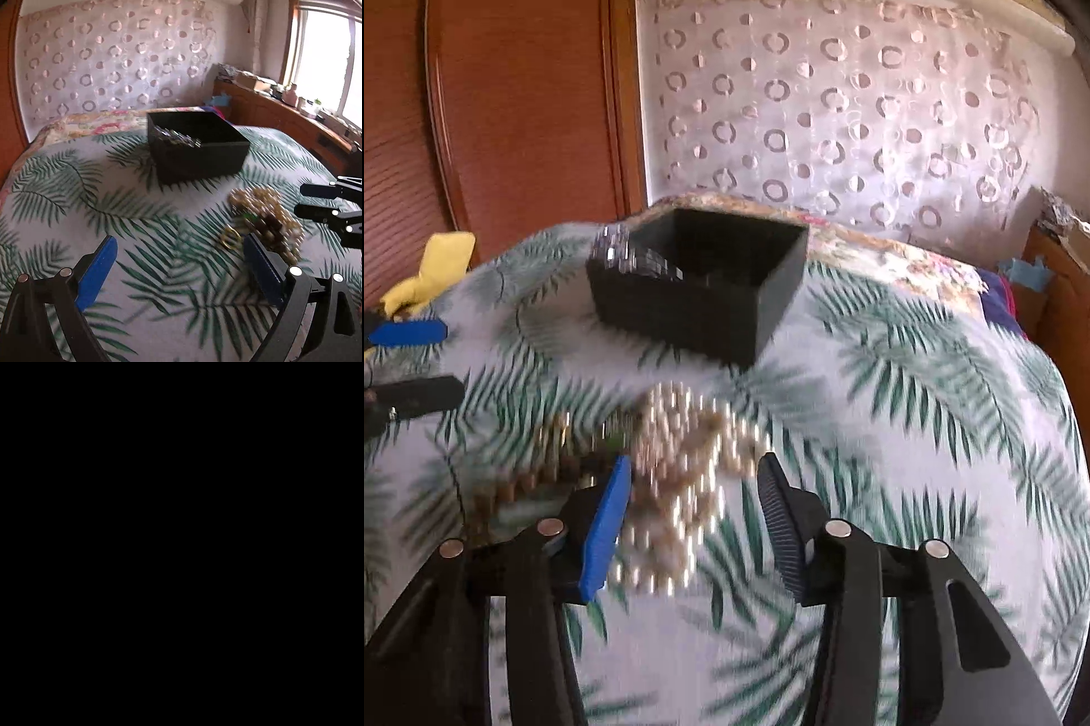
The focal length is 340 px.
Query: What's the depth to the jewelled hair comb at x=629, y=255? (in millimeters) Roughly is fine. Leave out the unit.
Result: 209
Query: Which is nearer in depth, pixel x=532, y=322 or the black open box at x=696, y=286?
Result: black open box at x=696, y=286
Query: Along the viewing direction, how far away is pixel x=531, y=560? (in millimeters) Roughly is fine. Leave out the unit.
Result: 57
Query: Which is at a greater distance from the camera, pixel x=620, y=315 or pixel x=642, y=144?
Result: pixel x=642, y=144
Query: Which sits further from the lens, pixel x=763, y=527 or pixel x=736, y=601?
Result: pixel x=763, y=527
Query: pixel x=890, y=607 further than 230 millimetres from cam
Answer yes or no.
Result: No
